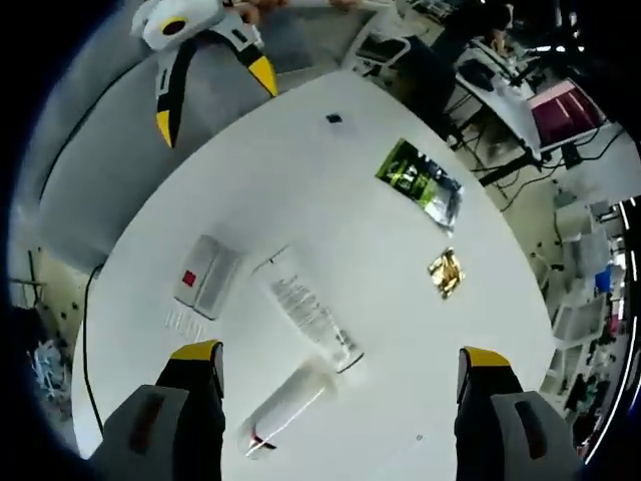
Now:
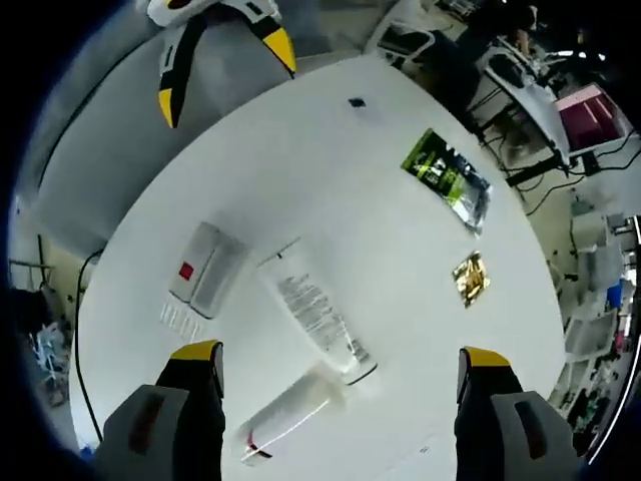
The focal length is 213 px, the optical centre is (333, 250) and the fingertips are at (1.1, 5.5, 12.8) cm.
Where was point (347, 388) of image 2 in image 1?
[337, 376]
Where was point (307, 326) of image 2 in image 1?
[299, 321]
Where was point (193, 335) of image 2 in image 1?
[198, 336]
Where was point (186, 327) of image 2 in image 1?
[191, 329]
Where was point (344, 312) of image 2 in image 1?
[331, 306]
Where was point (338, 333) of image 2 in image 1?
[326, 326]
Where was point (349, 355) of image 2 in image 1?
[338, 345]
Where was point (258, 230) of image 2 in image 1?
[251, 239]
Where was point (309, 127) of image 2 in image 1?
[292, 144]
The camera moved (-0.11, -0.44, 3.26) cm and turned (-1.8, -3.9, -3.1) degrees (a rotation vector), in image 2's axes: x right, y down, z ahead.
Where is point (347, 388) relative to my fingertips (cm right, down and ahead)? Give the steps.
Same point in image 1: (337, 376)
Lens distortion: too large to triangulate
Estimated depth ~ 21.2 cm
Right of the camera ~ 1.5 cm
Down from the camera ~ 16.2 cm
Offset = (right, down, depth) - fingertips = (1.5, 16.2, 21.2) - (1.1, 5.5, 12.8) = (0.4, 10.7, 8.4) cm
Between the fingers? no
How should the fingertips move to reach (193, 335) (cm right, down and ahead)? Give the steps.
Same point in image 1: (198, 336)
Lens distortion: significant, but it mostly cancels in the depth
With the camera's turn undone = (198, 336) rotated by (1.8, 3.9, 3.1) degrees = (215, 318)
Shift in x = 215 - 193 = 22 px
Pixels from centre = 215 - 333 = -118 px
Depth = (focal length * move right - pixels from centre * move ahead) / shift = (213 * (-0.11) - (-118) * 3.26) / 22 = (-23.43 - (-384.68)) / 22 = 361.25 / 22 = 16.4 cm
Right of the camera ~ -13.8 cm
Down from the camera ~ 8.3 cm
Offset = (right, down, depth) - fingertips = (-13.8, 8.3, 16.4) - (1.1, 5.5, 12.8) = (-14.9, 2.8, 3.6) cm
Between the fingers? no
